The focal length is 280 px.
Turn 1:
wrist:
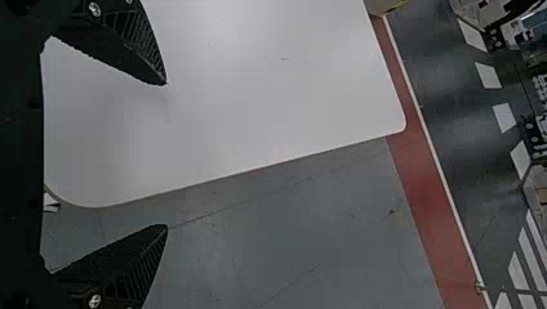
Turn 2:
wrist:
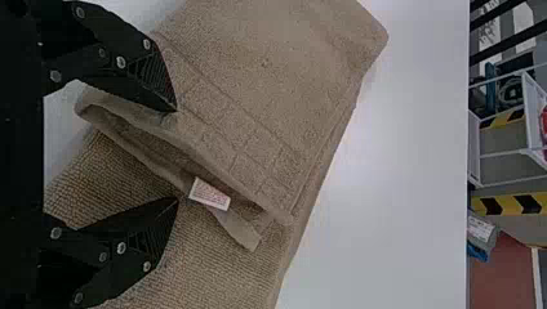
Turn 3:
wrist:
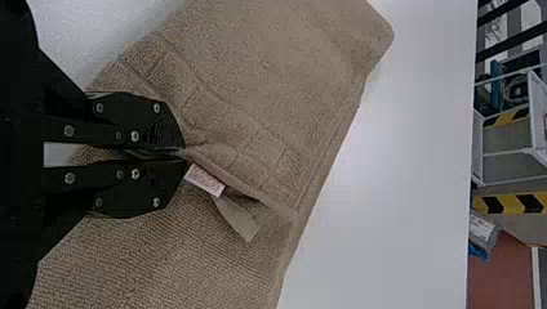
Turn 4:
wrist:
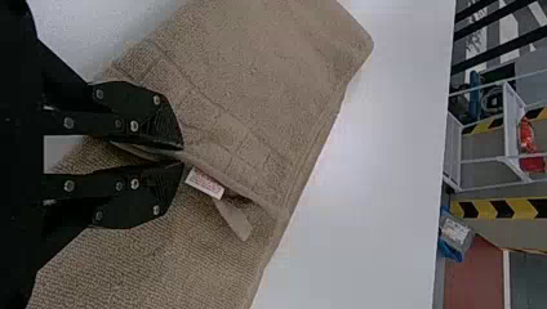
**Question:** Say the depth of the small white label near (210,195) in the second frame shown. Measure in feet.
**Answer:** Depth: 0.6 ft.

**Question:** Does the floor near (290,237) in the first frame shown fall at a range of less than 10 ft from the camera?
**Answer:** yes

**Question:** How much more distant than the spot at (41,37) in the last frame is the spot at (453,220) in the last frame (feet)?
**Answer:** Close to 5.2 ft.

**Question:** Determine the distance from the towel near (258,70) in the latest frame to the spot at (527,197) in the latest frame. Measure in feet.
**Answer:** Roughly 6.7 ft.

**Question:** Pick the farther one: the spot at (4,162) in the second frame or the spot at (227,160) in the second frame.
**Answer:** That's the spot at (227,160) in the second frame.

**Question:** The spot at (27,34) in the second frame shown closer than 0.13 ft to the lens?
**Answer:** no

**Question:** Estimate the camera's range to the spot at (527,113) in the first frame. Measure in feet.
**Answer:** Close to 24.9 ft.

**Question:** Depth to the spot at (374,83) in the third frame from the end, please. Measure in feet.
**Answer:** Roughly 1.1 ft from the viewpoint.

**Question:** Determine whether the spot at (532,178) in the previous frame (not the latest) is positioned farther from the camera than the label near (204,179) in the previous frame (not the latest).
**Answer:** yes

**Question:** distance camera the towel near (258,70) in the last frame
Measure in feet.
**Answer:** Close to 0.9 ft.

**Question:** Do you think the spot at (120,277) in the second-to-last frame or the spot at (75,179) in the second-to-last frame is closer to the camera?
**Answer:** Looks like the spot at (75,179) in the second-to-last frame.

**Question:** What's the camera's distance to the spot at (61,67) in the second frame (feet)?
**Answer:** Close to 0.3 ft.

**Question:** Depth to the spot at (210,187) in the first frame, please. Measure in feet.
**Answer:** Close to 3.9 ft.

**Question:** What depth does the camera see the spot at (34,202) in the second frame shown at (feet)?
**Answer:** Close to 0.3 ft.

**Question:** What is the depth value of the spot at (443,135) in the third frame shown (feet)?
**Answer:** The camera is 1.3 ft from the spot at (443,135) in the third frame shown.

